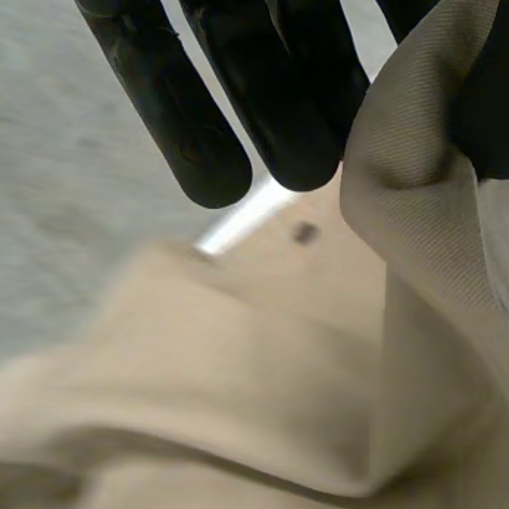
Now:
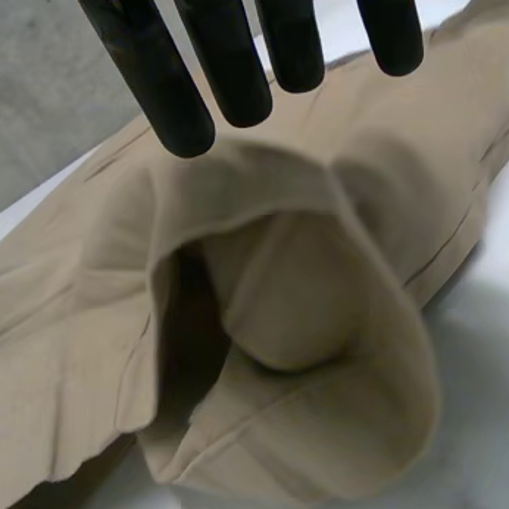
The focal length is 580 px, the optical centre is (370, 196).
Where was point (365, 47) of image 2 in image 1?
hidden
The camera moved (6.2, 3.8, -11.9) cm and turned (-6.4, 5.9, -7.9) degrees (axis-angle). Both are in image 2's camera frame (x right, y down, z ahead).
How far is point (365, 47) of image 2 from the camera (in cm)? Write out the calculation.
Match in image 1: hidden, so can't triangulate
Depth by eye ≈ 52.8 cm
